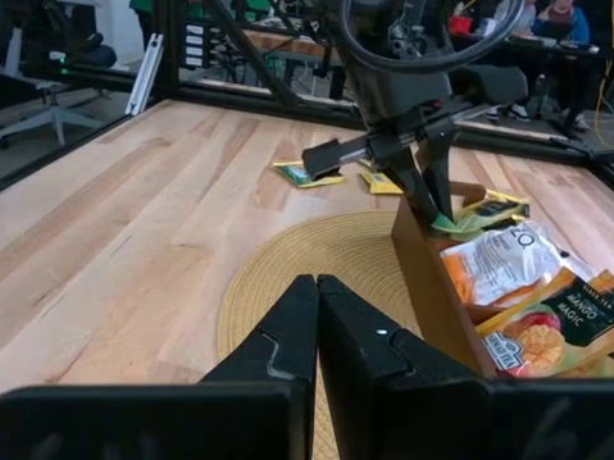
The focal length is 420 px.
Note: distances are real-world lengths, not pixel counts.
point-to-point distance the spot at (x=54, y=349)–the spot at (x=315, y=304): 23.6 cm
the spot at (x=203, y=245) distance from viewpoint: 36.5 cm
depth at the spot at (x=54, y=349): 25.0 cm
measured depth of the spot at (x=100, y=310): 28.3 cm
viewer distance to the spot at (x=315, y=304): 8.6 cm
